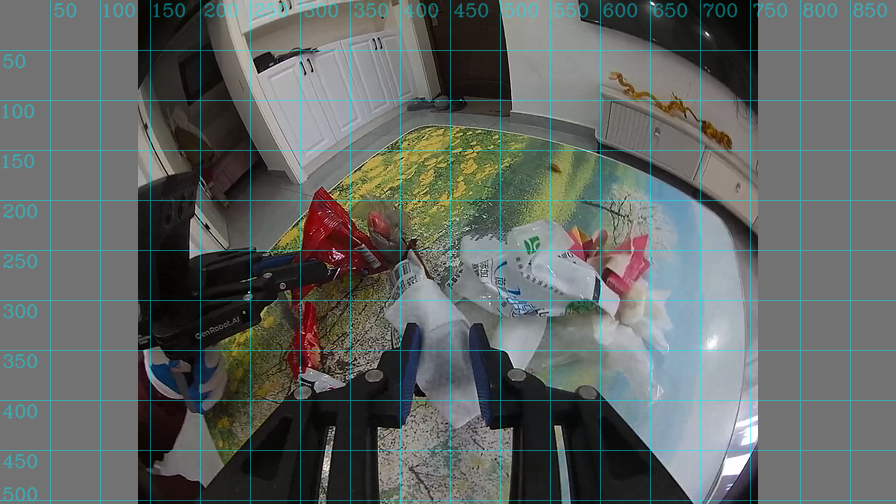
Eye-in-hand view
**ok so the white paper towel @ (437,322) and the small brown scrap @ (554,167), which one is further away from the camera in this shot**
The small brown scrap

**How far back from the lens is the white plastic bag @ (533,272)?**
Approximately 0.120 metres

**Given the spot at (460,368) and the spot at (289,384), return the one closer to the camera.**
The spot at (460,368)

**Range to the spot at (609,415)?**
Approximately 0.050 metres

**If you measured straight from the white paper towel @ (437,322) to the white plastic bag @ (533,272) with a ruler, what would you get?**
Approximately 0.058 metres

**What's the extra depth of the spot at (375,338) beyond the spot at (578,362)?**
Approximately 0.038 metres

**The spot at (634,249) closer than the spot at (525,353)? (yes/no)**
No

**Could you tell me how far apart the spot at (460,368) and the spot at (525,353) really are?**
Approximately 0.036 metres

